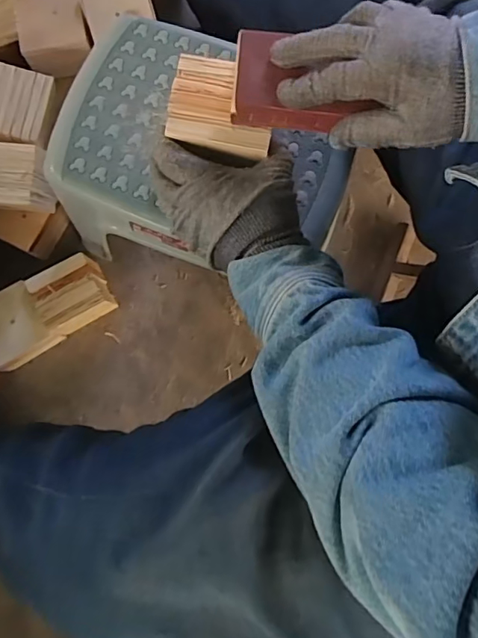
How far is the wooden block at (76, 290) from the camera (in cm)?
75.5
